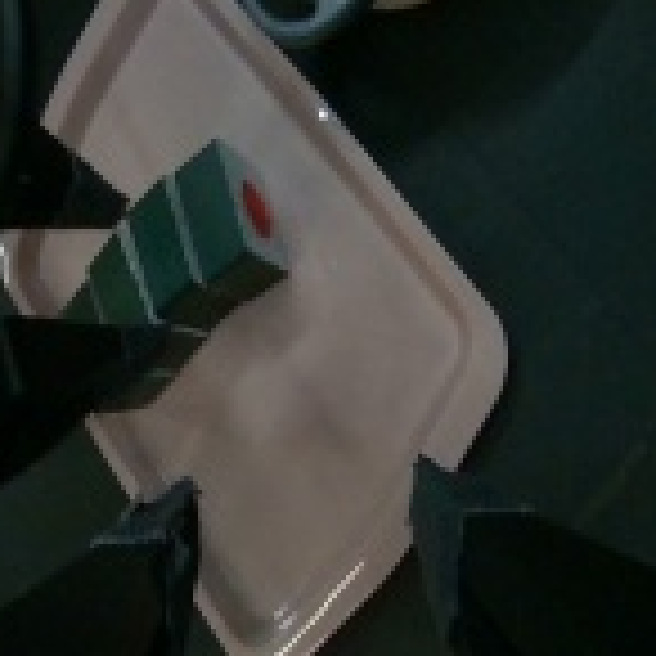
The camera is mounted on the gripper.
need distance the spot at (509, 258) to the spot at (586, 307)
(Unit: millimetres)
about 28 millimetres
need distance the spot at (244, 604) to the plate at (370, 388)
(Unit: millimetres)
about 89 millimetres
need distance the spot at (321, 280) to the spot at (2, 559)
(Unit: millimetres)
about 212 millimetres
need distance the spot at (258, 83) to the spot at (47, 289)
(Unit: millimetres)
about 134 millimetres
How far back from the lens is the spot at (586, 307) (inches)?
about 9.7 inches
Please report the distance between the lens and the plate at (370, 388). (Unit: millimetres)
about 274 millimetres
